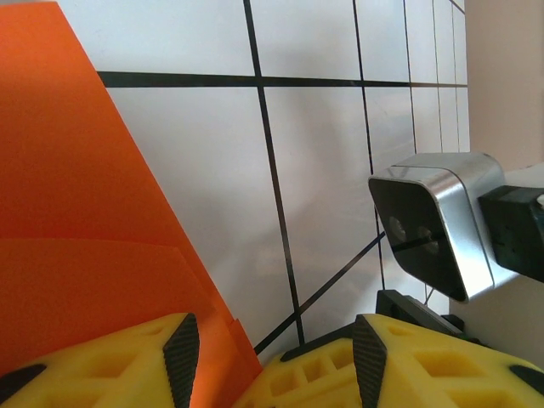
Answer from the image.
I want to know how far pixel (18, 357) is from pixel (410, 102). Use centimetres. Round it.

My estimate is 29 cm.

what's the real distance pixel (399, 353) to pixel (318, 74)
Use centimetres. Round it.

About 13 cm, straight-line.

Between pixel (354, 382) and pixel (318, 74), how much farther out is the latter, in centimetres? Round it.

6 cm behind.

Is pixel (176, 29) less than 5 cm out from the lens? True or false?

false

